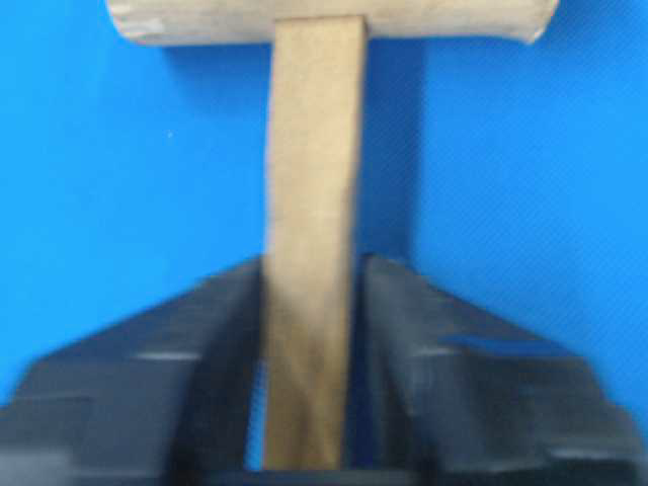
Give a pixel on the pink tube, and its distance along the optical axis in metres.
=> I can't find the pink tube in this picture.
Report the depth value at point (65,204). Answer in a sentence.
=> Point (65,204) sits 0.165 metres from the camera.
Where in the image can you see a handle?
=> (312,203)
